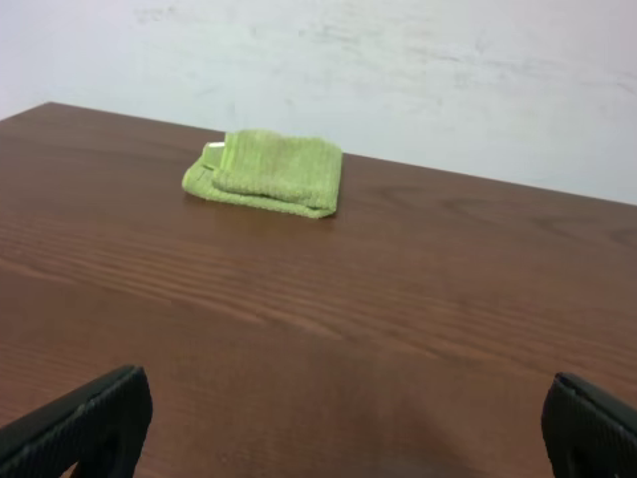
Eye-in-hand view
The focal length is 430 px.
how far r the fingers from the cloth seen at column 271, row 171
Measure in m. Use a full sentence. The straight-line distance between the gripper tips and the cloth seen at column 271, row 171 is 0.408 metres.
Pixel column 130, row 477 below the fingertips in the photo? Yes.
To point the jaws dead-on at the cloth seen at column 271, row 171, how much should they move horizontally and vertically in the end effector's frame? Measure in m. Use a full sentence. To center the cloth seen at column 271, row 171 on the tool axis, the gripper moves 0.082 metres left and 0.072 metres down.
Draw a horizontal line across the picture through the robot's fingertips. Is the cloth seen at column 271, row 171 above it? Yes.
